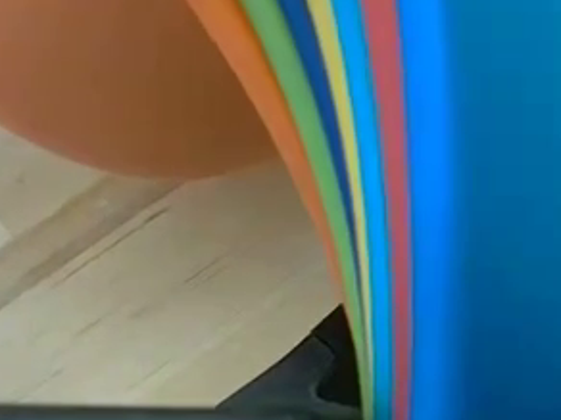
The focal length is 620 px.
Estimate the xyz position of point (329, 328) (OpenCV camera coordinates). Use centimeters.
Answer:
(0.6, 1.5, 7.8)

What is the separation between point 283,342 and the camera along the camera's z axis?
14.9 cm

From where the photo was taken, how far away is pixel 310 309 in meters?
0.148

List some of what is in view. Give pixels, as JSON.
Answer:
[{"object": "measuring cups", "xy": [360, 77]}]

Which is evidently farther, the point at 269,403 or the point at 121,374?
the point at 121,374

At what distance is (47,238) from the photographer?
0.143 metres

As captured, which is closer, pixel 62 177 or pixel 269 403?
pixel 269 403

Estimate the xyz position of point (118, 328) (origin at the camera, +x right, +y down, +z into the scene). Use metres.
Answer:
(-0.034, 0.026, 0.147)

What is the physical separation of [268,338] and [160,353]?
0.024m

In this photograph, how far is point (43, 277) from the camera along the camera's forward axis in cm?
14.4

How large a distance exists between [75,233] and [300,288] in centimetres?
4.9

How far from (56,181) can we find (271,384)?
9.1 cm

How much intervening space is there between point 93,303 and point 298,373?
8.9cm

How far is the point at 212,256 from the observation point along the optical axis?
0.145 m

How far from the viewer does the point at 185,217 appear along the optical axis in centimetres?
14.3

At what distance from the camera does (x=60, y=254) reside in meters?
0.143

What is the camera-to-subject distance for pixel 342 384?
2.53 inches
